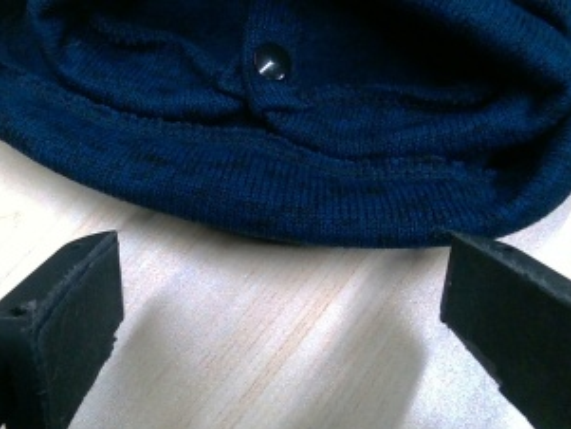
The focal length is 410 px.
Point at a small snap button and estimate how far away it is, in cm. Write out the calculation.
Position in the image: (272, 61)
Endpoints: (255, 60), (291, 60)
Size in the image = 291 − 255 = 36 px
Physical size ≈ 1.1 cm
Depth = focal length × physical size / size in the image = 410 × 1.1 / 36 = 12.5 cm
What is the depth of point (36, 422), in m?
0.065
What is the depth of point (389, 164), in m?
0.118
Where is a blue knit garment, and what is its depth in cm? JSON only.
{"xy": [422, 135], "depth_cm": 11.8}
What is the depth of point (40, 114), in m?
0.124
